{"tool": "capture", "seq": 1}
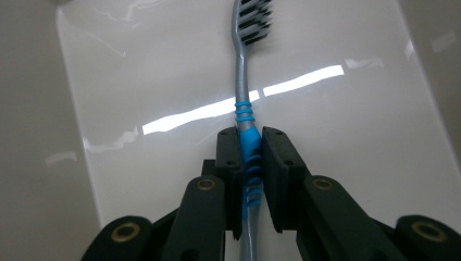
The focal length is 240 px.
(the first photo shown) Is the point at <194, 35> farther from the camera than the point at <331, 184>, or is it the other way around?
The point at <194, 35>.
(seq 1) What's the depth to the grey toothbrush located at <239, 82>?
Approximately 4.6 in.
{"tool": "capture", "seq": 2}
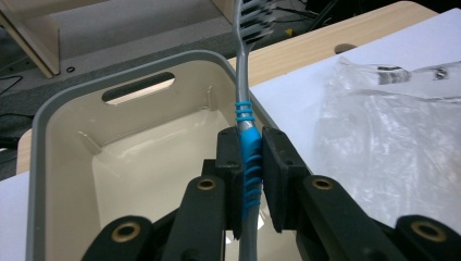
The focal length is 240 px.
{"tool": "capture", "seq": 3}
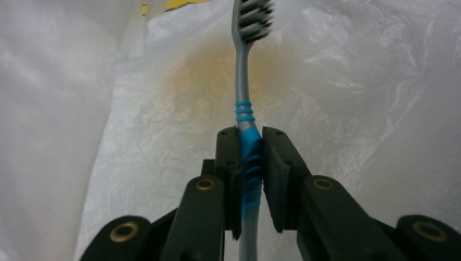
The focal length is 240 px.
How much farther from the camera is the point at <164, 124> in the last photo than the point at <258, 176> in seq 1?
4.0 in.
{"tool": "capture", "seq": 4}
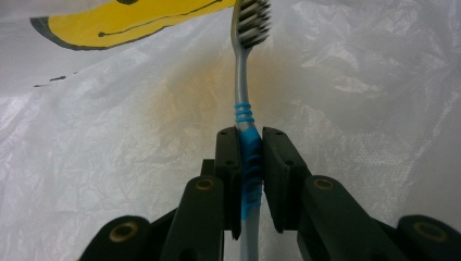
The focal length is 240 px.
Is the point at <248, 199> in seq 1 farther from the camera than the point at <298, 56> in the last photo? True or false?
False.
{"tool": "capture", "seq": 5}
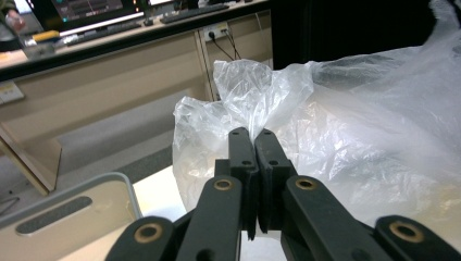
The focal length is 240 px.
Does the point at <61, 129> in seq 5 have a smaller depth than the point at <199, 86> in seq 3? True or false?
False.
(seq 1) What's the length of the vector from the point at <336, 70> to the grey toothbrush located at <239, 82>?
Approximately 1.9 in.
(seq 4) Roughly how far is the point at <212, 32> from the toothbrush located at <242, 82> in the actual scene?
Approximately 4.9 in.
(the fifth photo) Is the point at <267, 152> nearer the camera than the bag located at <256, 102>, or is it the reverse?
The point at <267, 152>.
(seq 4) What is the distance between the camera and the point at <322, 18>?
Approximately 7.3 in.
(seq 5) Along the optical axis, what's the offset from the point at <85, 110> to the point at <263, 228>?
Approximately -52.5 in.
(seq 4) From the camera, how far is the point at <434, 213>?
Approximately 4.4 in.
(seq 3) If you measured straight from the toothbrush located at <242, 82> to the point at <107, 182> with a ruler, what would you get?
Approximately 5.5 in.
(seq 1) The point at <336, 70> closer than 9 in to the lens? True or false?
True.
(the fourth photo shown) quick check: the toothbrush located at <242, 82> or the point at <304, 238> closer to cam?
The point at <304, 238>.
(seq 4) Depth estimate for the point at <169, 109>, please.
Approximately 7.4 in.
